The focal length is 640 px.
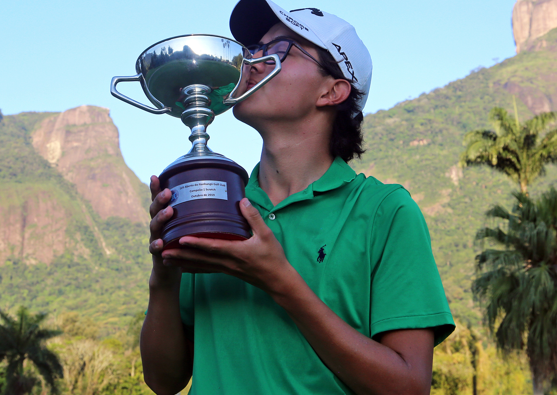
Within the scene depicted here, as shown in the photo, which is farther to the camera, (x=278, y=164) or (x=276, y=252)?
(x=278, y=164)

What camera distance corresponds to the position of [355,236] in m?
1.89

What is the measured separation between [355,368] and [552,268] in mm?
19386

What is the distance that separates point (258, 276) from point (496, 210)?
20.4 m

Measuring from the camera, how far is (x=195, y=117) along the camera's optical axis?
1991mm

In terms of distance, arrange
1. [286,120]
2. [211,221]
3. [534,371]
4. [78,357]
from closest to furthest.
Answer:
[211,221] → [286,120] → [534,371] → [78,357]

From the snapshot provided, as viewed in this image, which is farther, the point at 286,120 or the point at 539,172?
the point at 539,172

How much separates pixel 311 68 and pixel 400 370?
3.70ft

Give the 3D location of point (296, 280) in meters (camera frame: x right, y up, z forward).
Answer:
(0.05, -0.21, 1.67)

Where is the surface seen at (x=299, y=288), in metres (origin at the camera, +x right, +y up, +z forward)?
(0.05, -0.24, 1.67)

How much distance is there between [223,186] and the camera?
1.71 meters

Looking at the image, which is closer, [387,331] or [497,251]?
[387,331]

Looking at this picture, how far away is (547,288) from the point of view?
18.3 metres

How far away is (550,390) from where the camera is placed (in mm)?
23188

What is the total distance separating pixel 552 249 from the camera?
761 inches

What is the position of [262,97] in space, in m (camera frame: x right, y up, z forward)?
(-0.06, 0.35, 2.26)

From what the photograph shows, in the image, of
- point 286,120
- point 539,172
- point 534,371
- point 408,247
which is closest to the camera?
point 408,247

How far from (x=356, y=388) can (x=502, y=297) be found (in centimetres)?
1883

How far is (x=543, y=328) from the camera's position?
59.9ft

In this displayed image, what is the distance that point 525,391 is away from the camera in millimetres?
69103

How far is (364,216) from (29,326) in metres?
44.9

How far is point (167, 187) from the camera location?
1.74m

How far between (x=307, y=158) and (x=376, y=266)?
1.79 ft
